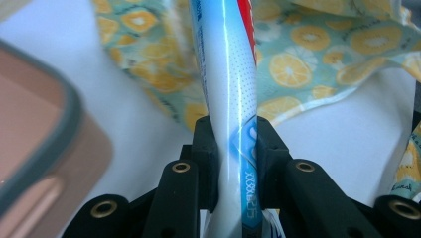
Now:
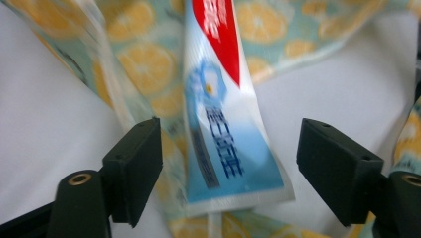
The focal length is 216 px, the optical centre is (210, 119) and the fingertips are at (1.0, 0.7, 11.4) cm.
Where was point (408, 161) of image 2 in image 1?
[409, 184]
